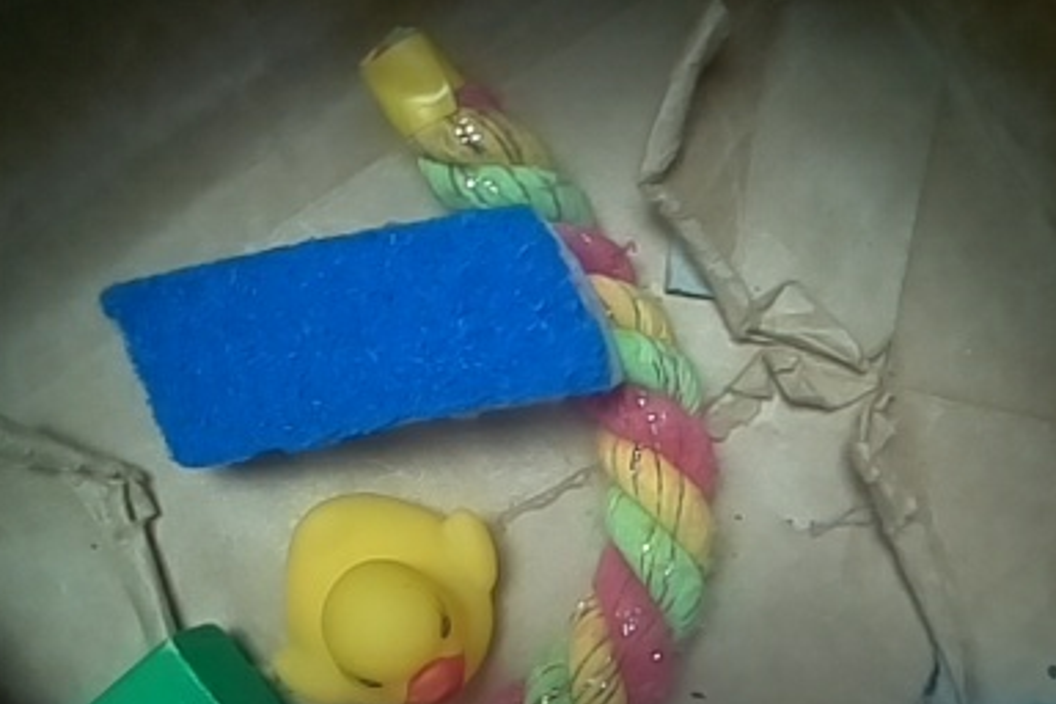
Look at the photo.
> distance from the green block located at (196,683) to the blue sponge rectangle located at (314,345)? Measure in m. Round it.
0.05 m
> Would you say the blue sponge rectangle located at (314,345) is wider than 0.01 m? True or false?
true
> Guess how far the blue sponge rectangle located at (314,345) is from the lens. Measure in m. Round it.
0.12 m
